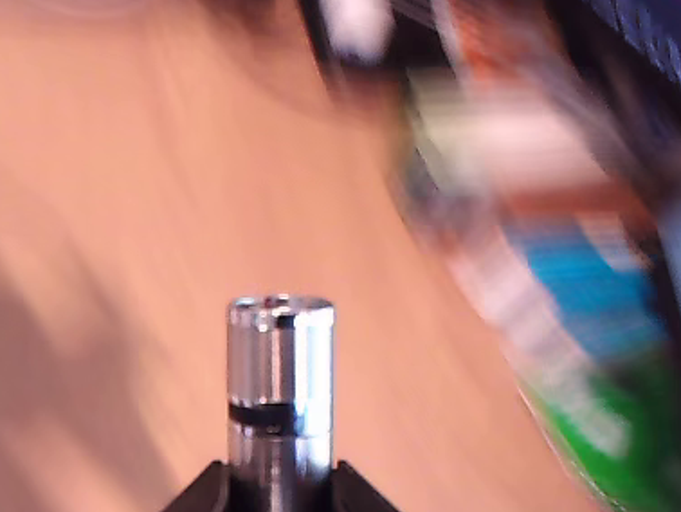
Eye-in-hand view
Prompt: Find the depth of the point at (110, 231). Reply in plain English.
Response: The camera is 19.3 inches from the point at (110, 231).

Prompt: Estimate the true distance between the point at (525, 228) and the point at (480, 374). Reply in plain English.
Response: Somewhere around 3.8 inches.

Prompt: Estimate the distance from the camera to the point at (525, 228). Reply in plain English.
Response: Roughly 20.9 inches from the viewpoint.

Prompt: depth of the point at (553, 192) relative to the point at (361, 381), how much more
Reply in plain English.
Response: Estimated 3.4 inches.

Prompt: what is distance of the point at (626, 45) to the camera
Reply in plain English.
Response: 20.8 inches, roughly.

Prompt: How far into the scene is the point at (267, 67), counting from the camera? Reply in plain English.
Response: It's roughly 25.0 inches from the lens.

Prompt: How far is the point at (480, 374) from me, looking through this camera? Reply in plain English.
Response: 19.9 inches or so.

